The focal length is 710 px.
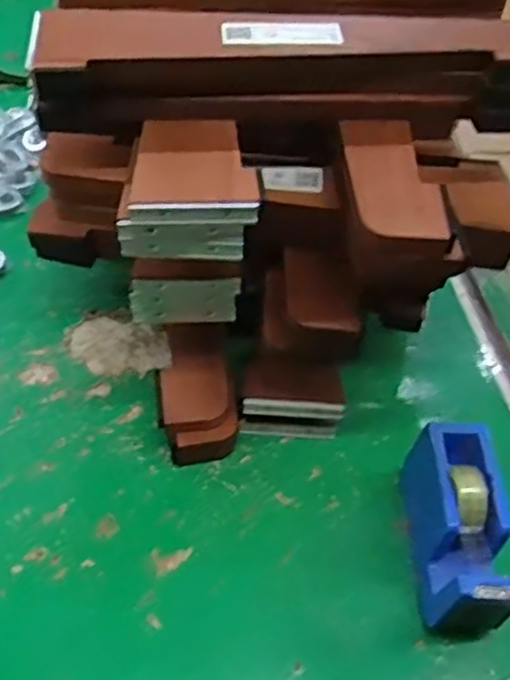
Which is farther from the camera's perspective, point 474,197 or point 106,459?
point 106,459

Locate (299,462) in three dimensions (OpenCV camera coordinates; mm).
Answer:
(36, 100, 586)

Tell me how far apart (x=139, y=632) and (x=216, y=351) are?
225 millimetres

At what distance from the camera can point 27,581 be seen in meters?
0.502

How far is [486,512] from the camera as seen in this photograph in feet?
1.600

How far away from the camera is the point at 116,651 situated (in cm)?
48.0

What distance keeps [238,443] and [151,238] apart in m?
0.210

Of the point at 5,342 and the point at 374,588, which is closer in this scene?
the point at 374,588

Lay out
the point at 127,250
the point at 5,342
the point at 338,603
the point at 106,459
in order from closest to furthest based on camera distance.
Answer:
the point at 127,250
the point at 338,603
the point at 106,459
the point at 5,342

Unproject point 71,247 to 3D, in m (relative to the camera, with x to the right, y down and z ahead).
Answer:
(-0.164, -0.082, 0.628)

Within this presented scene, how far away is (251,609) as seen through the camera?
50.7cm

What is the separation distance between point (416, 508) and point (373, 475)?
5.2 cm

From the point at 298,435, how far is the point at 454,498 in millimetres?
146

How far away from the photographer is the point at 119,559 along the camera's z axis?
0.518 meters

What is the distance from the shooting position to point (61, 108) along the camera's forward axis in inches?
18.35

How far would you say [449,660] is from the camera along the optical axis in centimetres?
50.2

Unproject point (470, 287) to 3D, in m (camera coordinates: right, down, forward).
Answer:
(0.213, -0.052, 0.726)

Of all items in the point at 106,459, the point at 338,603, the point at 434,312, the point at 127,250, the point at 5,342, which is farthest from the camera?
the point at 434,312

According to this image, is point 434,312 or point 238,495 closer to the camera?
point 238,495

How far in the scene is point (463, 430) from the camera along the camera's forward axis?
1.711 feet

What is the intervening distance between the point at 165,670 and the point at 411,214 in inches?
13.25

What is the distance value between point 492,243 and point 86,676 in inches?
16.09

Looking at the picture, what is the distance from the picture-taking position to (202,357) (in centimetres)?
59.6
